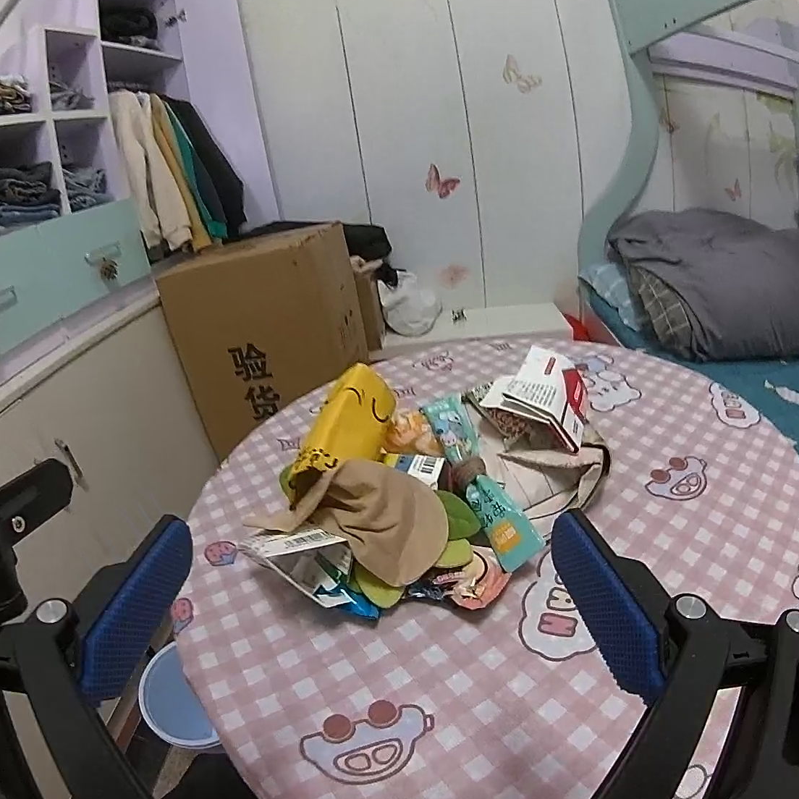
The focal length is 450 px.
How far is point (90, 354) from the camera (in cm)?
84.3
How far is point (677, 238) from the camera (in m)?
1.099
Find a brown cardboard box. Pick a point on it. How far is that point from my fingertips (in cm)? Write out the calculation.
Where the fingertips would meet: pixel (376, 511), depth ≈ 12.9 cm
Brown cardboard box: pixel (368, 288), depth ≈ 138.3 cm
Ahead = object depth - fingertip depth = 138.3 - 12.9 = 125.4 cm
Right of the fingertips ≈ -1.6 cm
Down from the fingertips ≈ -35.1 cm
Total distance = √(ahead² + right² + down²) = √(125.4² + (-1.6)² + (-35.1)²) = 130.2 cm
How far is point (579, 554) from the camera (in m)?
0.094
